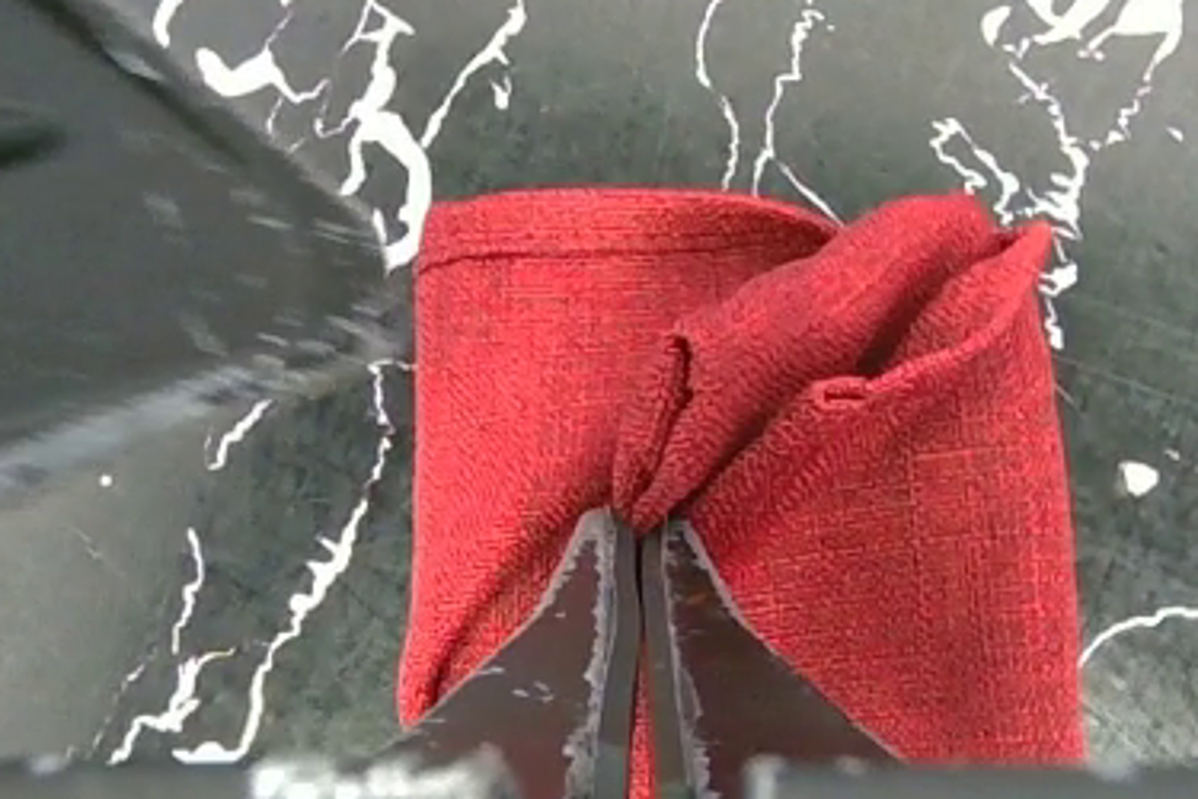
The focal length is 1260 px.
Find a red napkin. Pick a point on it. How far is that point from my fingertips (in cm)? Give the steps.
Where the fingertips would meet: pixel (639, 551), depth ≈ 14.9 cm
Red napkin: pixel (816, 388), depth ≈ 16.4 cm
Forward = object depth - fingertip depth = 16.4 - 14.9 = 1.5 cm
Right of the fingertips ≈ 2.3 cm
Down from the fingertips ≈ -1.9 cm
Straight-line distance = √(forward² + right² + down²) = √(1.5² + 2.3² + (-1.9)²) = 3.3 cm
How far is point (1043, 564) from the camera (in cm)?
17.1
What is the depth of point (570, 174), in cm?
20.5
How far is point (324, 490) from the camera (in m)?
0.20
